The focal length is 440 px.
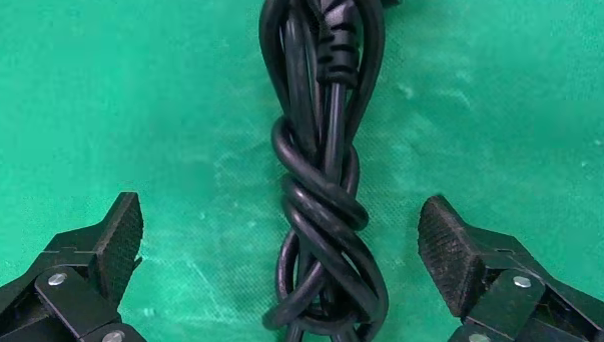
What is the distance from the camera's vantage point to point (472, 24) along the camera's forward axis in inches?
6.37

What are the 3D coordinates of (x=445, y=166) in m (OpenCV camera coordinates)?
(0.052, -0.001, 0.166)

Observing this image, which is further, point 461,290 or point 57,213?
point 57,213

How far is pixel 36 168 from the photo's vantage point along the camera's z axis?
17.8cm

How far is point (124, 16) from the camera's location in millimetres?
171

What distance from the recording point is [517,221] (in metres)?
0.164

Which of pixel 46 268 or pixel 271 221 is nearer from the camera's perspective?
pixel 46 268

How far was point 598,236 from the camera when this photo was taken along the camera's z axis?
0.162m

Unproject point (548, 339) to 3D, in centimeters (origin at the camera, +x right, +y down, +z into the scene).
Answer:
(5.6, 3.9, 10.5)

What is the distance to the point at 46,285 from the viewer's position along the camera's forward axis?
0.096 metres

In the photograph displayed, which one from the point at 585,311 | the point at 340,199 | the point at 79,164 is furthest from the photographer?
the point at 79,164

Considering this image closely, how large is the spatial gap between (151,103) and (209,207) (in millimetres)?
48

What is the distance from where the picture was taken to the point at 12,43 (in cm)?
17.5

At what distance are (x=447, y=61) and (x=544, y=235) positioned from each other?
2.80 inches

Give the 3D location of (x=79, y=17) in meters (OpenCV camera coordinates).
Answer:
(-0.092, -0.064, 0.172)

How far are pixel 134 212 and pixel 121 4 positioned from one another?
0.087m

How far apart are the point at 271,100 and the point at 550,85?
3.82 inches

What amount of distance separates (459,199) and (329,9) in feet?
0.272

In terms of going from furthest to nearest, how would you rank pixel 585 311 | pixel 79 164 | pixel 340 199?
pixel 79 164, pixel 340 199, pixel 585 311

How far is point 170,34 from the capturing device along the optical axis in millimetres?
170

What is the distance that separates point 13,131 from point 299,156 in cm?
13.2

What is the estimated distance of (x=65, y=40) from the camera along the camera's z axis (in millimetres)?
173
